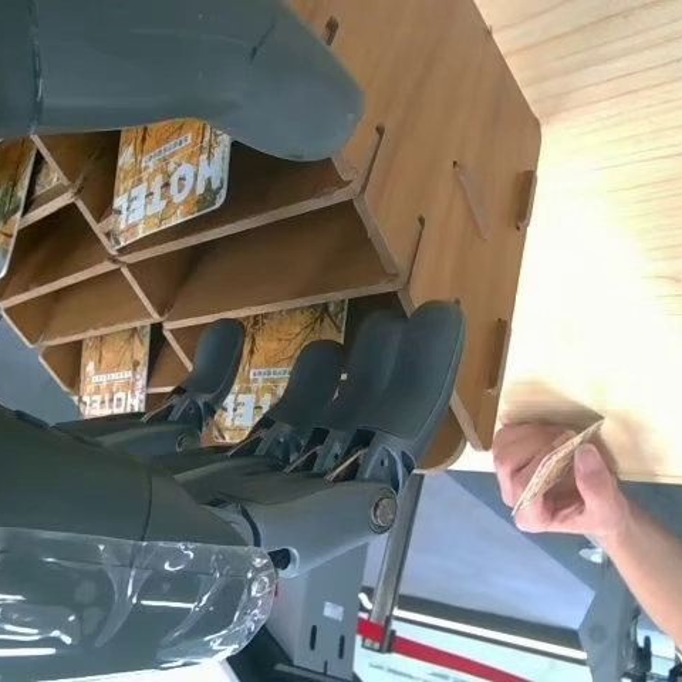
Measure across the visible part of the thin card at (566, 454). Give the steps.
Actual size ~ 9.0 cm
Opposite edges: (513, 508), (601, 420)
Size in pixels = sqrt((601 - 513)**2 + (508 - 420)**2) = 124 px
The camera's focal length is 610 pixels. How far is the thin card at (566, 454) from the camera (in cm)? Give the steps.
Distance = focal length * actual size / size in pixels = 610 * 9.0 / 124 = 44.3 cm
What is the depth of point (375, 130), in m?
0.148
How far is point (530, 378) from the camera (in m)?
0.419
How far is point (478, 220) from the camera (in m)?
0.185
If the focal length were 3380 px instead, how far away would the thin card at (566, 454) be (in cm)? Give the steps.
Distance = focal length * actual size / size in pixels = 3380 * 9.0 / 124 = 245.3 cm
